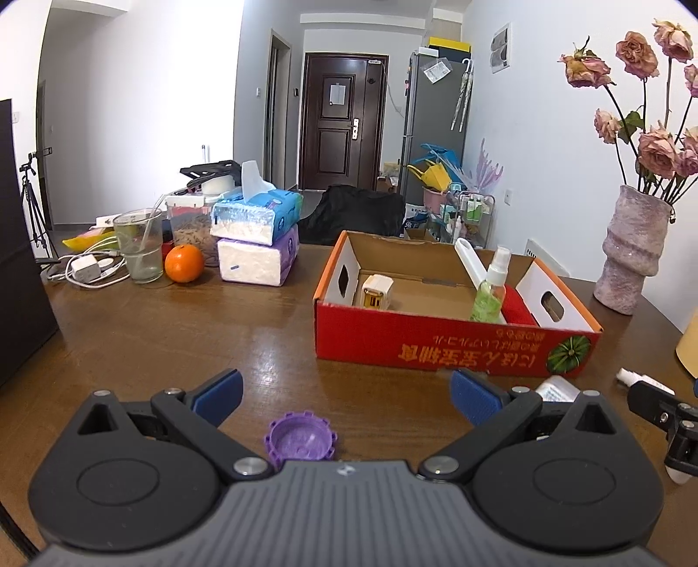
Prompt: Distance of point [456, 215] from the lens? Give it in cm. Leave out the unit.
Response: 196.4

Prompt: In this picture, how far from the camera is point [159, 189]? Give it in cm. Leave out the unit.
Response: 261.8

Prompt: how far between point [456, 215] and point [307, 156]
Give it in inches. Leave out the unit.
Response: 128.0

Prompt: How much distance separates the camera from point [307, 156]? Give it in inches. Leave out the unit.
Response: 178.6

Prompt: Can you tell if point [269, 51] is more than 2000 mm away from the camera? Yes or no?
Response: yes

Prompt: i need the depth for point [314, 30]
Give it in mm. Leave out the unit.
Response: 3525

